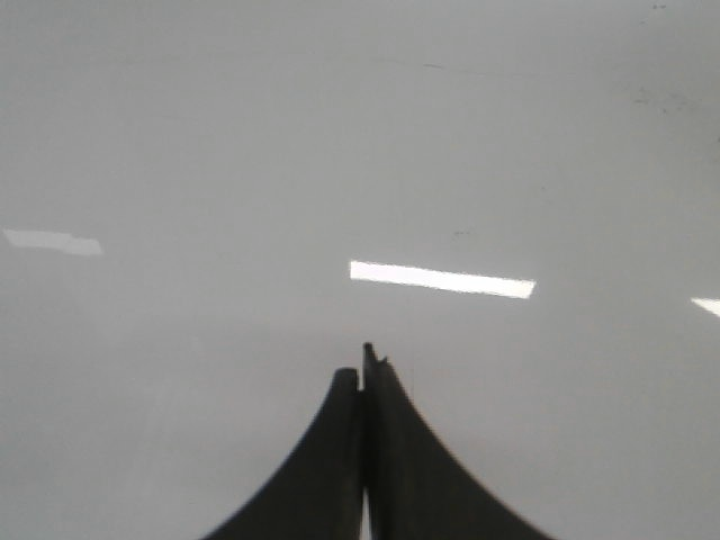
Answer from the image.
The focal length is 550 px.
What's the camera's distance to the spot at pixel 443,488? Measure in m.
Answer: 0.071 m
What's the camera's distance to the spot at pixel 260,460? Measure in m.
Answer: 0.320 m
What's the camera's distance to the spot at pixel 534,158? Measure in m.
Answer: 0.324 m
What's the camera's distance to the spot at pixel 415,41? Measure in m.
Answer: 0.333 m
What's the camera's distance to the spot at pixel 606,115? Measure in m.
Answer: 0.323 m
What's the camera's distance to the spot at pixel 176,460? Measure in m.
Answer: 0.322 m
